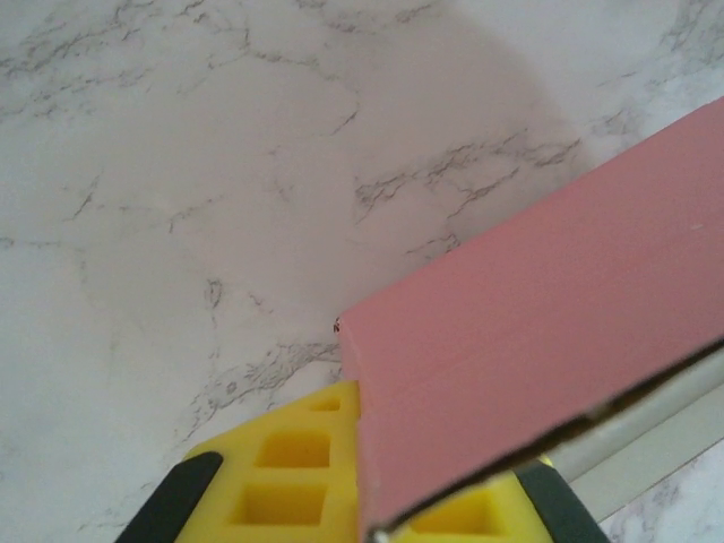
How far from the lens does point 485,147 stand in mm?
229

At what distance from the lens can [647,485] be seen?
22.3 cm

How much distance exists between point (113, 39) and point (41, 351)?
0.485 ft

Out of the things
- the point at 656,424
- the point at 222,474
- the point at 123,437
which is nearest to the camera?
the point at 222,474

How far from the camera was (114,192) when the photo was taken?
0.203m

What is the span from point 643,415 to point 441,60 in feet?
0.689

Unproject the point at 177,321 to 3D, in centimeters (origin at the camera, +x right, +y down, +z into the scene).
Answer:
(-8.4, 2.4, 20.3)

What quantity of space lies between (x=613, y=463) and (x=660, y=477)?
2.7 centimetres

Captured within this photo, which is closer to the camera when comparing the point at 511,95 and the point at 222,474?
the point at 222,474

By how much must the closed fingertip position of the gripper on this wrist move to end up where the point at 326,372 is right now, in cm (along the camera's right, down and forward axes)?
(-1.7, 1.9, 11.4)

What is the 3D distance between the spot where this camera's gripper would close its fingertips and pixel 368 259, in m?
0.126

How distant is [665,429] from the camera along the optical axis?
0.227 meters

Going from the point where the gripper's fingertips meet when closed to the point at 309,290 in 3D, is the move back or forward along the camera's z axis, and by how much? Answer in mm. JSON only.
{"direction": "forward", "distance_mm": 117}

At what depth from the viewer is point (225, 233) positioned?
208 mm

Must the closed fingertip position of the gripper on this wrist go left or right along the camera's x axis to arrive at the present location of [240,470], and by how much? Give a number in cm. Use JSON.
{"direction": "left", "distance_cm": 1.7}

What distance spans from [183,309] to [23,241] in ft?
0.251

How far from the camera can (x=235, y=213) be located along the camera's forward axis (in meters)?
0.209

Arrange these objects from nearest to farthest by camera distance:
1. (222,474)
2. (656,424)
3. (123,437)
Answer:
(222,474)
(123,437)
(656,424)

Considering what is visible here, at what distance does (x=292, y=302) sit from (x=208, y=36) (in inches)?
5.33

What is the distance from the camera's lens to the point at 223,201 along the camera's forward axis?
20.9 cm

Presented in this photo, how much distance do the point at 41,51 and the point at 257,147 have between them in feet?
0.351

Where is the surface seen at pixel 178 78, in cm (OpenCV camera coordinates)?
(-8.7, -9.1, 21.0)

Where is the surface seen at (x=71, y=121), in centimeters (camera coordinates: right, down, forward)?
(-13.3, -6.8, 20.2)

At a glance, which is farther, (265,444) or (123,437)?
(123,437)

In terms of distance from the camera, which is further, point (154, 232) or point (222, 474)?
point (154, 232)

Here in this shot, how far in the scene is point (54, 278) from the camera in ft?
0.645

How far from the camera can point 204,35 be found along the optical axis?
0.213 meters
